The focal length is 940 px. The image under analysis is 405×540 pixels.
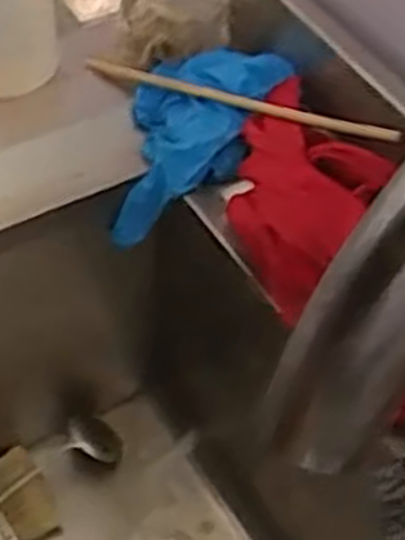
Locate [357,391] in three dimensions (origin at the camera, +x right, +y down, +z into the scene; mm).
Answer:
(26, 21, 162)

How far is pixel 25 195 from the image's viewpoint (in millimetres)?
561

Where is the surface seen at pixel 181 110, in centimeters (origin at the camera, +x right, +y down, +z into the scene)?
(-1.3, -9.6, 57.9)

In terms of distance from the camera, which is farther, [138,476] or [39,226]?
[138,476]

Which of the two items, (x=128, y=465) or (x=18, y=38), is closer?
(x=18, y=38)

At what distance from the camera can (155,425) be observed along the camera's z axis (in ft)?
2.440

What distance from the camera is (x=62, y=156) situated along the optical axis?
57.8 cm

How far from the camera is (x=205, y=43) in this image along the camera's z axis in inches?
23.43

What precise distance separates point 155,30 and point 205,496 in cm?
34.3

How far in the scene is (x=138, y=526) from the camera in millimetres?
698

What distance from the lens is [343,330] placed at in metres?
0.157

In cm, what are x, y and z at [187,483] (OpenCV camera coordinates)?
(-1.1, 16.4, 71.6)

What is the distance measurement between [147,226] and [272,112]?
0.103m

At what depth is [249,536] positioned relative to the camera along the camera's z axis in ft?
2.277

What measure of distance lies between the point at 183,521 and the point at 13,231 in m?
0.275

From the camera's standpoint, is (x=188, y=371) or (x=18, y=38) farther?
(x=188, y=371)

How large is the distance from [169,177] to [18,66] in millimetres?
123

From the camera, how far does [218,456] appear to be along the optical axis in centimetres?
74.0

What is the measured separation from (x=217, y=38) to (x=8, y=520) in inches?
14.56

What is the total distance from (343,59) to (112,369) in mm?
326

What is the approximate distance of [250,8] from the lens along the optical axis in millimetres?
604
